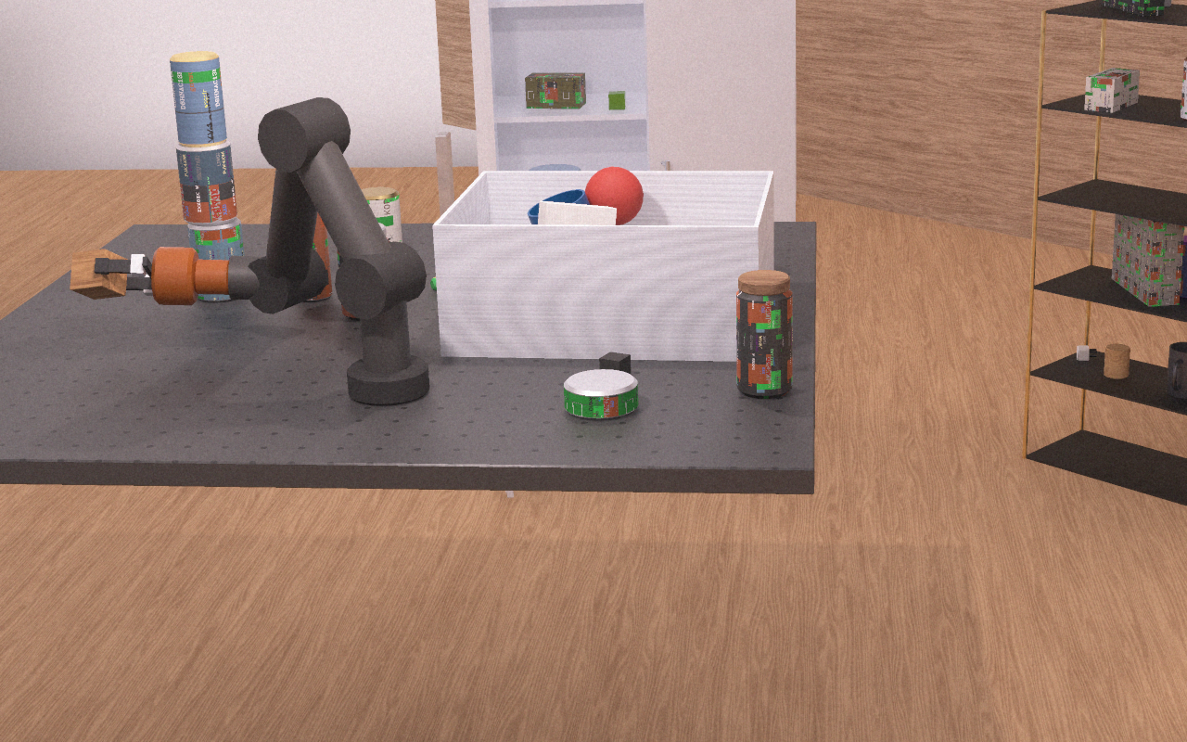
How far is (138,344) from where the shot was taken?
241.5 centimetres

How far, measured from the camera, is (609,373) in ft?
6.994

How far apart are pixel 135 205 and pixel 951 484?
3.766 metres

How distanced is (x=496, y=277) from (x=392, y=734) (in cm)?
107.3

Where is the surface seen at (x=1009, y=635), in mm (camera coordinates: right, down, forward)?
(745, 474, 3304)

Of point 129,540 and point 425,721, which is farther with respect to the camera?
point 129,540

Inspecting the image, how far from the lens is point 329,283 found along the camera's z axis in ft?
8.458

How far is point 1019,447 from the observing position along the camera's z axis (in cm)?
416.4

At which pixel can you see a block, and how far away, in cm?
(93,281), 235.7 cm

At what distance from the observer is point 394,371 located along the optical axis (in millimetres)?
2163

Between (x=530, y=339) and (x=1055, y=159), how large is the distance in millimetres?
3778

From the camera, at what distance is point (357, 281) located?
2.120 m

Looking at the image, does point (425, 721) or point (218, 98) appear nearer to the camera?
point (218, 98)

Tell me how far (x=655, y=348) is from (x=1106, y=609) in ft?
4.869

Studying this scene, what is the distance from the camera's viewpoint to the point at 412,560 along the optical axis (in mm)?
3698

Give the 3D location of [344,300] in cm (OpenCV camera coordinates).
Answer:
(-28.9, -8.2, 213.8)

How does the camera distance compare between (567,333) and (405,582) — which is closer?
(567,333)

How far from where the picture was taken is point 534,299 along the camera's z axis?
2.280 metres
